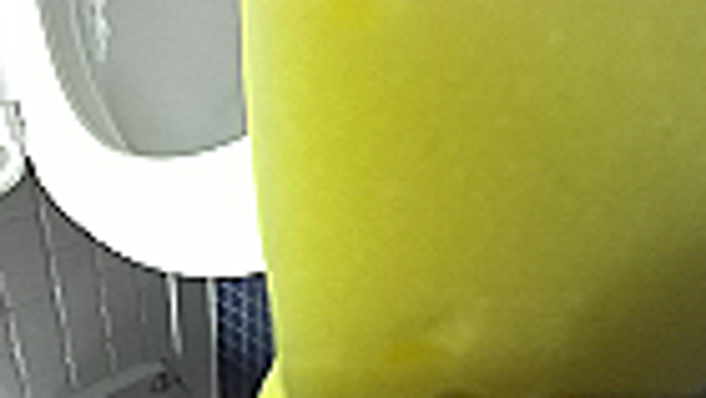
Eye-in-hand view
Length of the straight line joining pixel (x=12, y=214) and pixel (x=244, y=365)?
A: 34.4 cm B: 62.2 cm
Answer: B
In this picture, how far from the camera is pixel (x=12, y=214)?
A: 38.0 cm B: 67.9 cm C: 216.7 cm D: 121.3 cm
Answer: B
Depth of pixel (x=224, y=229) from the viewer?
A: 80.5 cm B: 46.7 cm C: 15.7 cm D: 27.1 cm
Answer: D
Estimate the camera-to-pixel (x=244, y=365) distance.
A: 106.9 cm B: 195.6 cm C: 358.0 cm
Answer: A
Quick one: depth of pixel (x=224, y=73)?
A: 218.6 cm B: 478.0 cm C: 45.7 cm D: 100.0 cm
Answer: C
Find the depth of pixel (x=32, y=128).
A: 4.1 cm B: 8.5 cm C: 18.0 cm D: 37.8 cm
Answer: D
